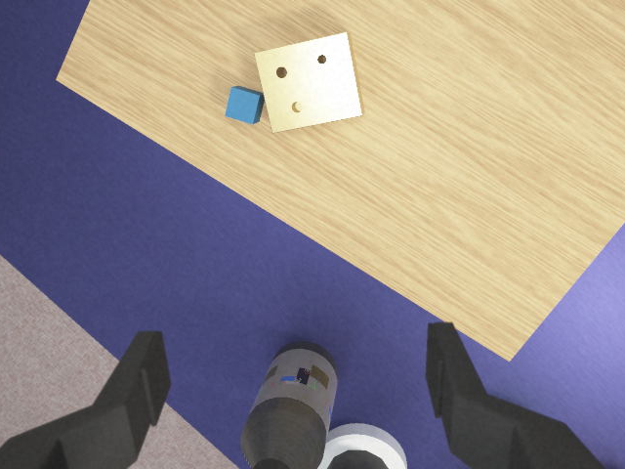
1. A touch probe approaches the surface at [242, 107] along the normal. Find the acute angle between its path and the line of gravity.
about 0°
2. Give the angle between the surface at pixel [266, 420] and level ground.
about 59°
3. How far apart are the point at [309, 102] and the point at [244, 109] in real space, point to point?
about 53 millimetres
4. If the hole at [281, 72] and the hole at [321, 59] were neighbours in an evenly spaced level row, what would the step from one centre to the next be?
about 32 millimetres
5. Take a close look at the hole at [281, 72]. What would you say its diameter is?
about 8 millimetres
